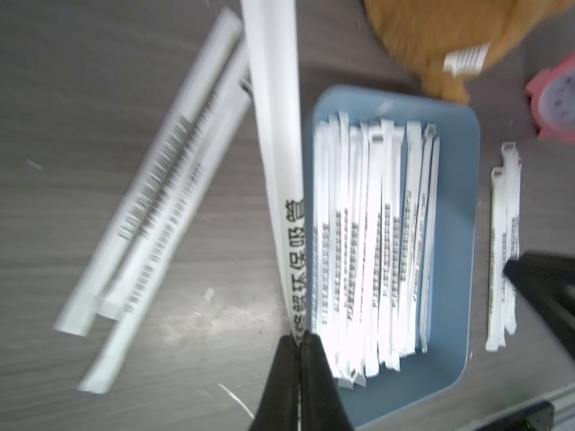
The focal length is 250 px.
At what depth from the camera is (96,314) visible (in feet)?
0.598

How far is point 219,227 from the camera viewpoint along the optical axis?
207mm

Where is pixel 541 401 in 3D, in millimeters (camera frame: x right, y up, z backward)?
(420, -288, -405)

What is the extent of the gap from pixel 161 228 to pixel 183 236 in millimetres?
17

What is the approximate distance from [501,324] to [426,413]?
0.160m

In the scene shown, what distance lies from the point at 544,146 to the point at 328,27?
1.228 feet

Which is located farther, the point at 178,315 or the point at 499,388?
the point at 499,388

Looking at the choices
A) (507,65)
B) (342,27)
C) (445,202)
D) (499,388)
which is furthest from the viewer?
(499,388)

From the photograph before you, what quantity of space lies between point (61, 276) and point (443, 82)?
0.330 metres

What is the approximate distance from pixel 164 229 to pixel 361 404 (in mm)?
231

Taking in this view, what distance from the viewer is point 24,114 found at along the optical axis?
0.160m

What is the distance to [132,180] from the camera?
0.600 feet

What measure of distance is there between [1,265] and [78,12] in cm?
16.0

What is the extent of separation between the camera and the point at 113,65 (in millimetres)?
173

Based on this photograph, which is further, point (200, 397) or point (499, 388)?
point (499, 388)

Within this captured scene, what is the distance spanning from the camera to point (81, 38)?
6.53 inches

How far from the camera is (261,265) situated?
222mm

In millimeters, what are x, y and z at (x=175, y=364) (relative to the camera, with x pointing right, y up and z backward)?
(-90, -112, -204)

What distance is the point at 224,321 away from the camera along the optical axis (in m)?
0.215

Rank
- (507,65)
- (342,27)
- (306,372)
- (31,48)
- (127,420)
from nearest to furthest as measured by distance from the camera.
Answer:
(306,372) < (31,48) < (127,420) < (342,27) < (507,65)

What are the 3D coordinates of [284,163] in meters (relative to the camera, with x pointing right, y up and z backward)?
(-0.001, 0.015, -0.076)

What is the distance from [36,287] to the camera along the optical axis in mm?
170

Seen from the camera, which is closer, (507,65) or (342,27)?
(342,27)
